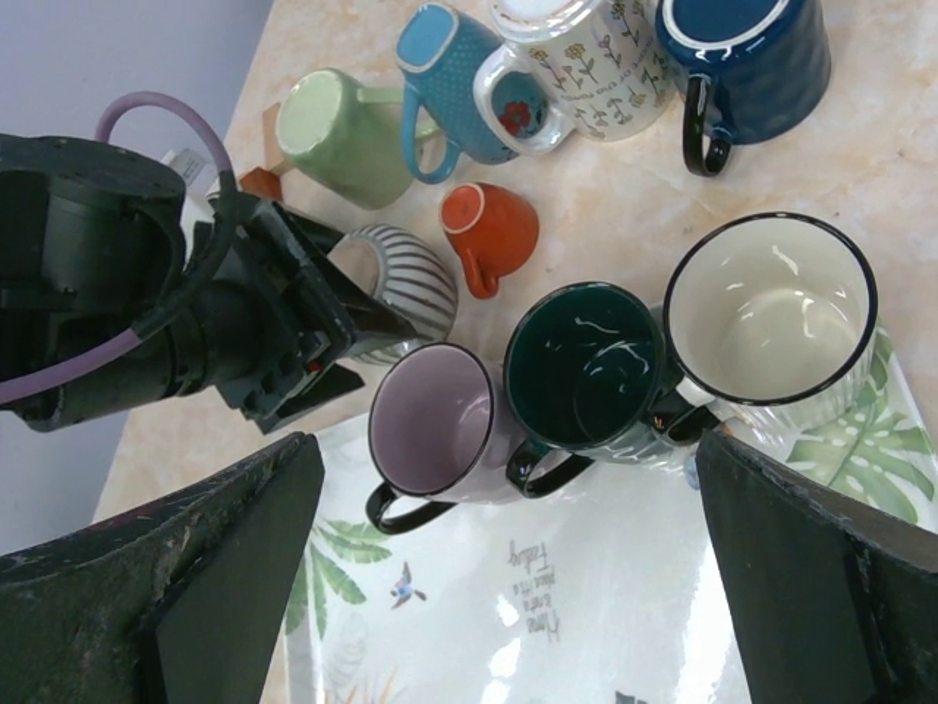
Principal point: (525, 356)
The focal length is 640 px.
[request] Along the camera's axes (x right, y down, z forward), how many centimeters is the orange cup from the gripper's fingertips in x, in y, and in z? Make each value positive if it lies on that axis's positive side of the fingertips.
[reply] (-2.1, -11.5, 28.0)
